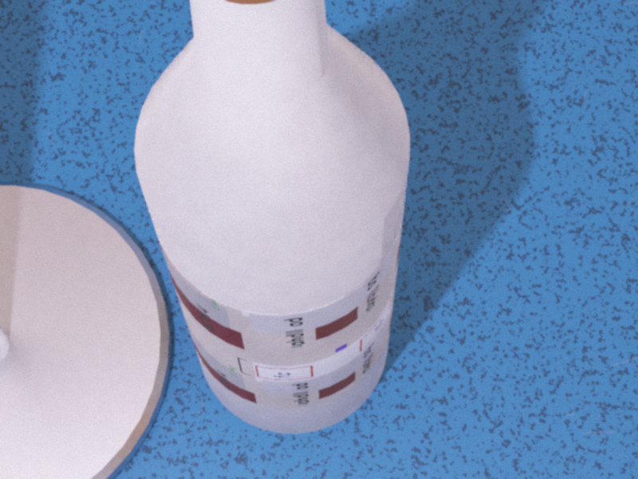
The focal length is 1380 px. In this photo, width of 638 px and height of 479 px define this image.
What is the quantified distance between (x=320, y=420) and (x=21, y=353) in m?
0.120

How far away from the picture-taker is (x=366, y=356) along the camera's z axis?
48.2cm

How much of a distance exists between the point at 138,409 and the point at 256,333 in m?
0.127

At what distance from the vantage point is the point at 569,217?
1.871ft

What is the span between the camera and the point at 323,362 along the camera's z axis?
1.487 feet

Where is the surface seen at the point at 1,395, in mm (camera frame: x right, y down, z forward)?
(-122, 60, 532)

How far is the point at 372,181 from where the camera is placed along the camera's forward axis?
0.360 metres

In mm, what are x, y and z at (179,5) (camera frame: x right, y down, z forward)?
(-62, -103, 609)

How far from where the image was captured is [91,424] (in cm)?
52.7

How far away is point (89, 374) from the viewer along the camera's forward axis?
0.534m

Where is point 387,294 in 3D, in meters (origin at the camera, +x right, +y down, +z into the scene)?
(0.022, 0.018, 0.446)

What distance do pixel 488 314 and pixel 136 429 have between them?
0.147m

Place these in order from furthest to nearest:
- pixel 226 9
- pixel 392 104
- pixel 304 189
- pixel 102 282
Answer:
1. pixel 102 282
2. pixel 392 104
3. pixel 304 189
4. pixel 226 9

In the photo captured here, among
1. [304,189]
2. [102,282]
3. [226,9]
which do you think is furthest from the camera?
[102,282]

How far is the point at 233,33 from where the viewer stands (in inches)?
11.64

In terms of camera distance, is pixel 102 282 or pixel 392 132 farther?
pixel 102 282

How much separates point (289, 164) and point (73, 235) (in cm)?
23.5

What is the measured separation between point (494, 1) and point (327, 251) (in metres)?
0.277

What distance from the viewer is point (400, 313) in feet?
1.825

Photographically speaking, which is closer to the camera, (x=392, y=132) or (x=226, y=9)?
(x=226, y=9)

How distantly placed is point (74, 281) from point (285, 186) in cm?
22.5

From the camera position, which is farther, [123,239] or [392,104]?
[123,239]

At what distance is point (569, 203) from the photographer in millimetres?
573
